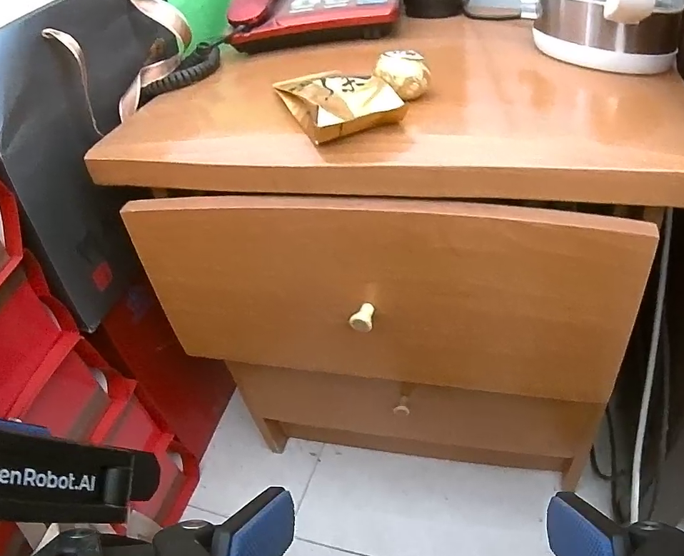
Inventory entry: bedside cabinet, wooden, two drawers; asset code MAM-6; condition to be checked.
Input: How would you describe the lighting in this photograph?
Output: Bright, with reflections on glossy surfaces
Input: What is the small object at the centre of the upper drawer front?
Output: It is a small, light-coloured drawer knob.
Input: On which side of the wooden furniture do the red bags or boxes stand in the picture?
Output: On the left side
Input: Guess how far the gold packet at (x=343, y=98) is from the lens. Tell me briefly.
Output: Around 34.4 centimetres.
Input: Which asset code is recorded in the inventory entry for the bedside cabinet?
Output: MAM-6
